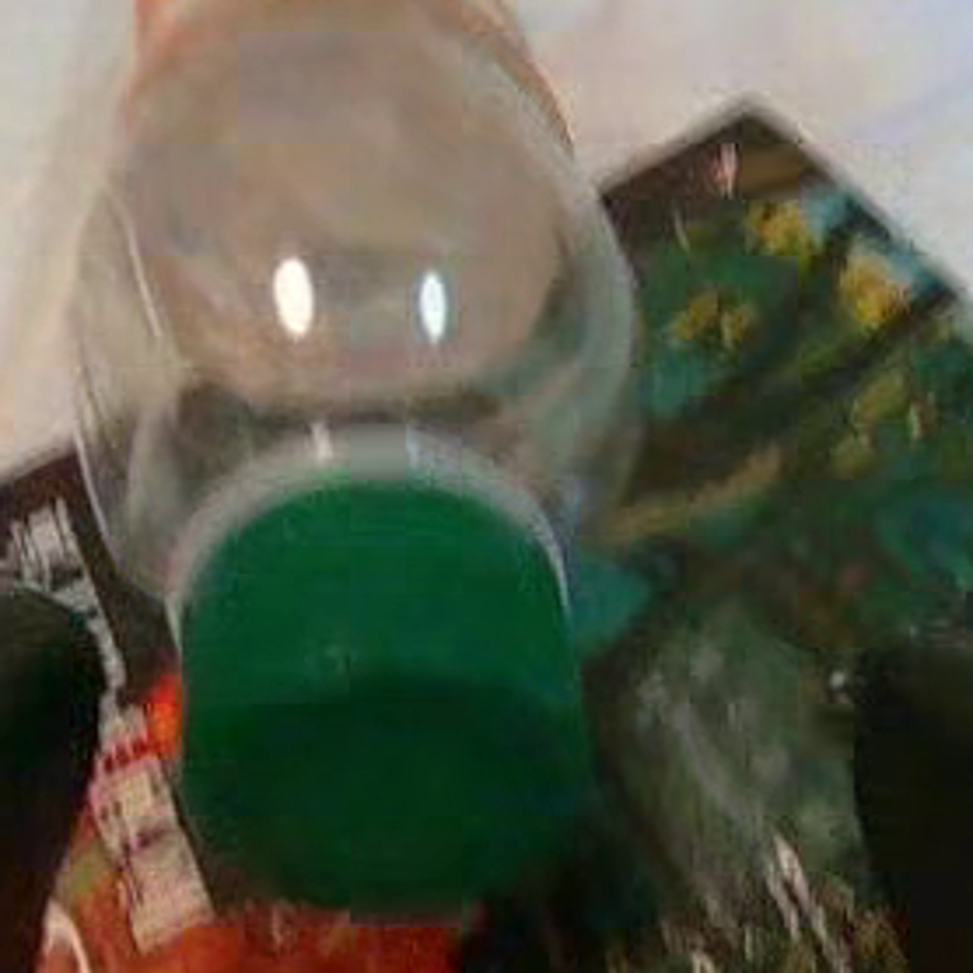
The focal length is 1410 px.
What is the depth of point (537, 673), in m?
0.10
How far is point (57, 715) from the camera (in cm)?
8.9
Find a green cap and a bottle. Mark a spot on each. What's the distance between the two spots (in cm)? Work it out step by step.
Green cap: pixel (386, 694), depth ≈ 9.4 cm
Bottle: pixel (355, 316), depth ≈ 11.3 cm
Offset across the image ≈ 2.8 cm
Depth offset = 11.3 - 9.4 = 1.9 cm
Distance = sqrt(offset across the image^2 + depth offset^2) = sqrt(2.8^2 + 1.9^2) = 3.4 cm
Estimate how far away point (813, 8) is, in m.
0.24
